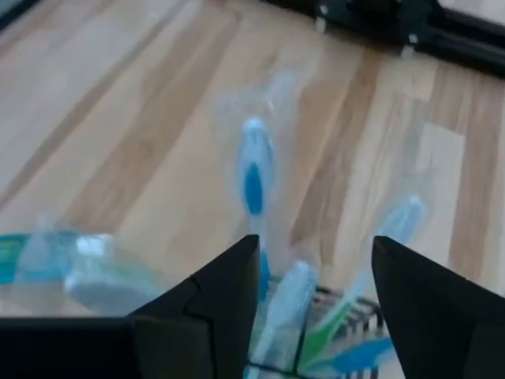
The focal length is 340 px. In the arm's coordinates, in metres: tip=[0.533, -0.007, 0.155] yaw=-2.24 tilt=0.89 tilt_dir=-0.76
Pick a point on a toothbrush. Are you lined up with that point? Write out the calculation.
Toothbrush: at (297, 282)
Spot straight below the gripper: (297, 287)
Gap right in the picture ≈ 0.001 m
Gap up in the picture ≈ 0.002 m
Picture right, in the arm's axes = (cos(yaw), sin(yaw)) = (cos(-2.24), sin(-2.24)) = (-0.620, -0.784)
Picture up, in the arm's axes = (-sin(yaw), cos(yaw)) = (0.784, -0.620)
Move = gap right · picture right + gap up · picture up = 0.001 · (-0.620, -0.784) + 0.002 · (0.784, -0.620) = (0.001, -0.002) m
Target = tip + move = (0.533, -0.007) + (0.001, -0.002) = (0.534, -0.009) m
Length of the move = √(0.001² + (-0.002)²) = 0.002 m
Lined up (within 0.02 m)? 0.002 < 0.02, so yes
